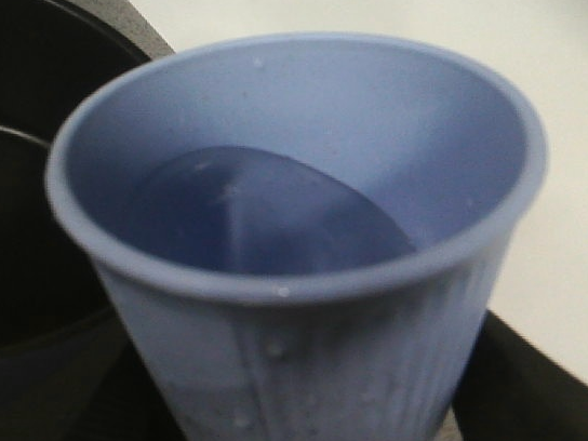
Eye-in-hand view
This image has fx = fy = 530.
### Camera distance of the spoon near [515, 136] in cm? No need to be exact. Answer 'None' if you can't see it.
None

### Where in the image do you see a pale blue cup, and how far from the camera (in cm)? Answer 'None' if you can't see it.
[317, 321], 7 cm

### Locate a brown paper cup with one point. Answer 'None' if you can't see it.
None

